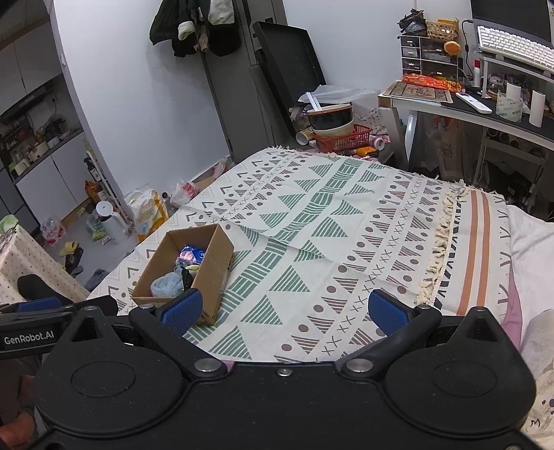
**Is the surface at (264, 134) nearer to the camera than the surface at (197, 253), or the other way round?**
The surface at (197, 253)

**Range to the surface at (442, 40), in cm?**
Approximately 57.5 cm

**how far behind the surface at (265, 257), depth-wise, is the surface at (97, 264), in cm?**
Approximately 82.1 cm

